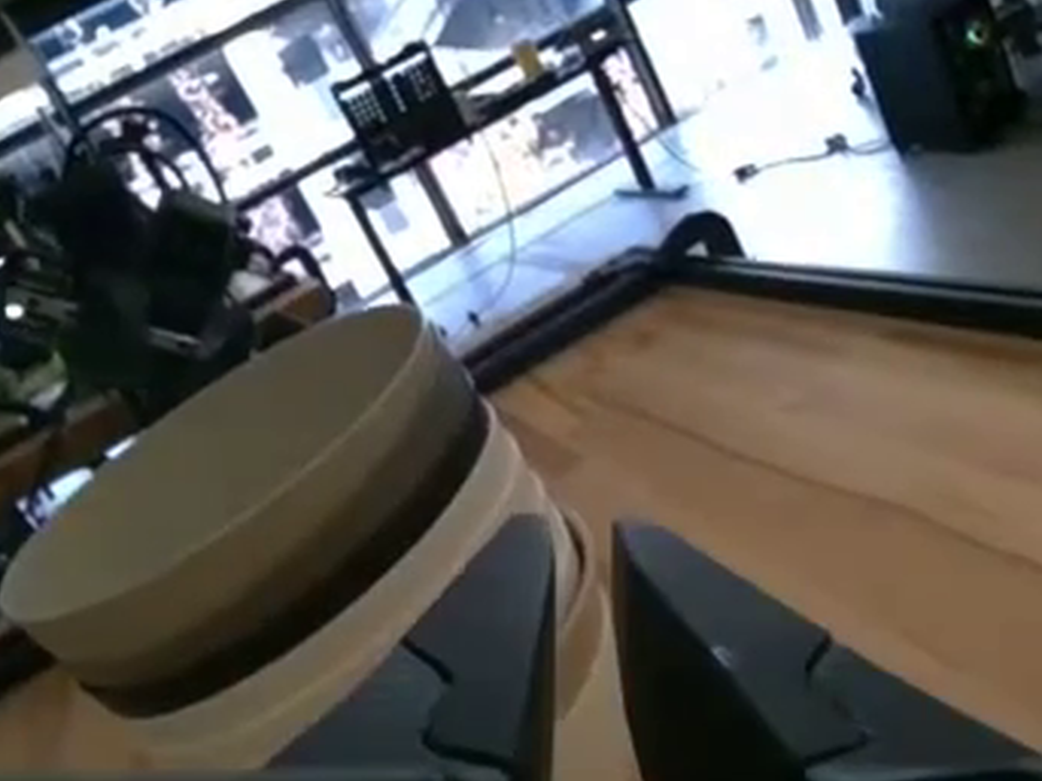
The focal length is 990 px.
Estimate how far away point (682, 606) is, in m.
0.08
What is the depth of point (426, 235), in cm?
416.3
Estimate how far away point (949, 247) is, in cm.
260.8
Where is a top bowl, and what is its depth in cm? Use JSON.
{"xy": [153, 609], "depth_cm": 23.8}
